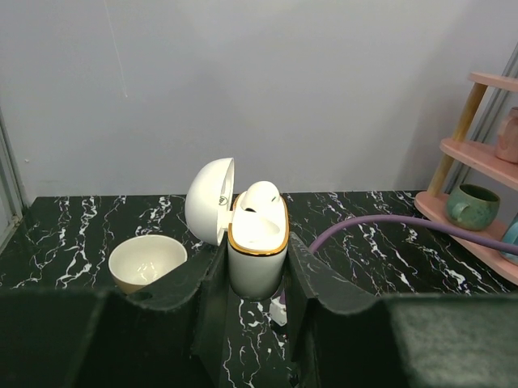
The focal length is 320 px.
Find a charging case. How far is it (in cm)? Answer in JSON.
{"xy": [257, 234], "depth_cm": 11.3}
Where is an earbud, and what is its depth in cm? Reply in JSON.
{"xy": [261, 194], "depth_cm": 13.1}
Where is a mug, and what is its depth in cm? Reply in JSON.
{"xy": [472, 205], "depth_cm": 71.2}
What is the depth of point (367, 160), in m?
0.88
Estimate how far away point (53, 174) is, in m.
0.68
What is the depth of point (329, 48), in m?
0.68
